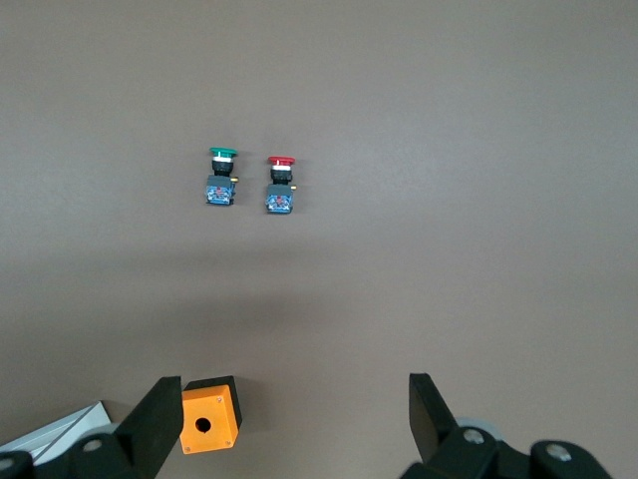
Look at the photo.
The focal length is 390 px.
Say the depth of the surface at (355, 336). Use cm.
58.4 centimetres
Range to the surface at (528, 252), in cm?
56.7 centimetres
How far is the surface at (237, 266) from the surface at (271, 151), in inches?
7.0 inches
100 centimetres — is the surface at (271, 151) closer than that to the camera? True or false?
true
